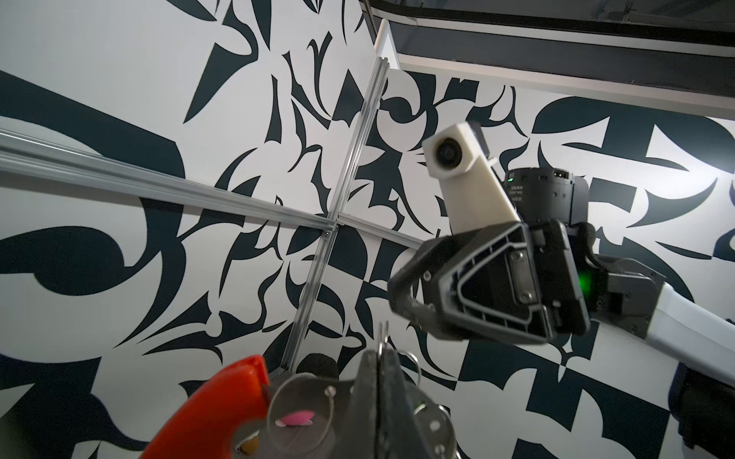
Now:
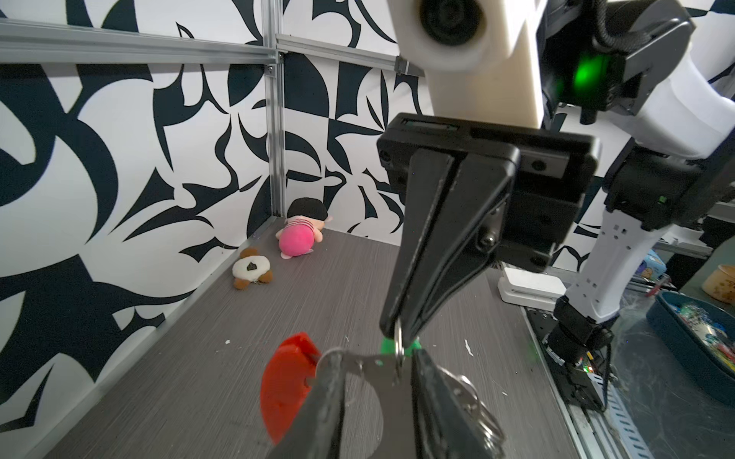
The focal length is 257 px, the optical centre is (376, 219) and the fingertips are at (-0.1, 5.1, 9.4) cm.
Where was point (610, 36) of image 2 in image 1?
[597, 258]
